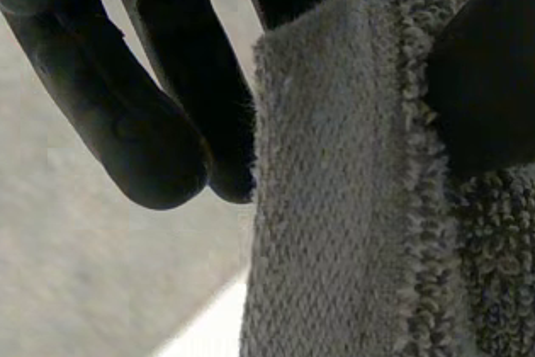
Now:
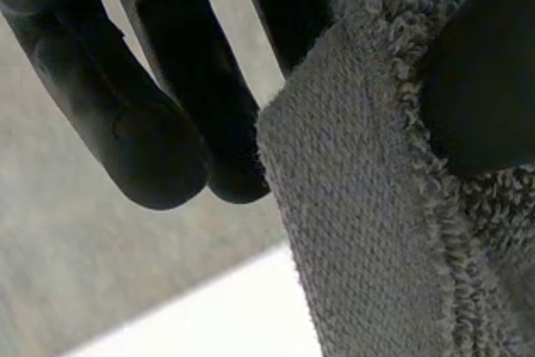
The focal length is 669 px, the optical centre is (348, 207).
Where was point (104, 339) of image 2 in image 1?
out of view
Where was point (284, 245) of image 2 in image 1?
out of view
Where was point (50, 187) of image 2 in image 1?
out of view
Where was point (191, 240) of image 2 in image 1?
out of view
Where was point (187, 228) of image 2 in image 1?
out of view
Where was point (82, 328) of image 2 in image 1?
out of view
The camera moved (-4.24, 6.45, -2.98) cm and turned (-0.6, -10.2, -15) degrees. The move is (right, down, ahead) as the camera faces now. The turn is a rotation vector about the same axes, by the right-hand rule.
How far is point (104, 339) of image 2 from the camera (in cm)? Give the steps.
In image 1: out of view, so can't triangulate
Depth ≈ 62.0 cm
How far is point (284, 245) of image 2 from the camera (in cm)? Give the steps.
In image 1: out of view, so can't triangulate
Depth ≈ 66.0 cm
